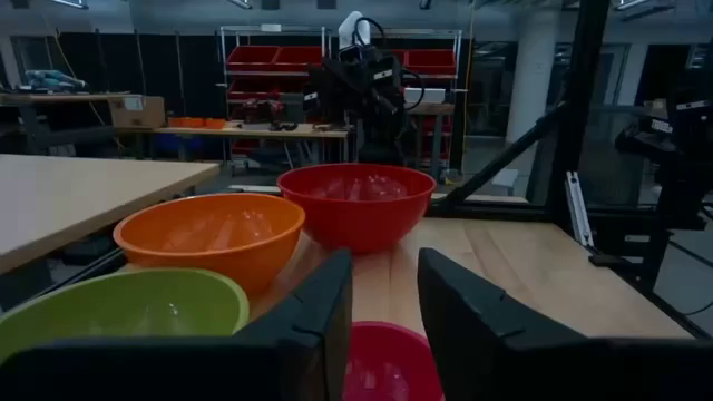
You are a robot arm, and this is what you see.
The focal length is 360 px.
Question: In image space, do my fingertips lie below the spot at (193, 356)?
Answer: no

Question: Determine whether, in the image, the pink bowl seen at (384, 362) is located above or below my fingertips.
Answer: below

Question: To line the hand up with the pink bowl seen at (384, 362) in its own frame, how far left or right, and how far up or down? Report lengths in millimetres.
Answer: 12 right, 189 down

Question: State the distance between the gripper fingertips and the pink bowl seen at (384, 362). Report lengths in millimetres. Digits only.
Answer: 248

